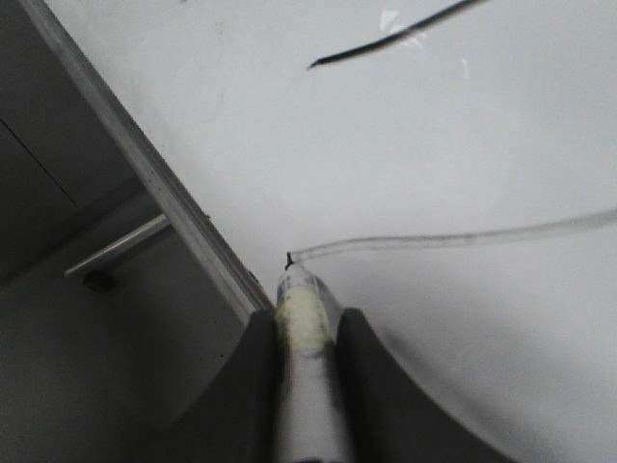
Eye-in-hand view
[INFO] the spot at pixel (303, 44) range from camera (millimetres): 166
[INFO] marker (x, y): (301, 319)
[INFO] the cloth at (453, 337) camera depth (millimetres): no cloth in view
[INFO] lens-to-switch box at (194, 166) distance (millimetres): not visible
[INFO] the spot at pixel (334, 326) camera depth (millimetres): 167
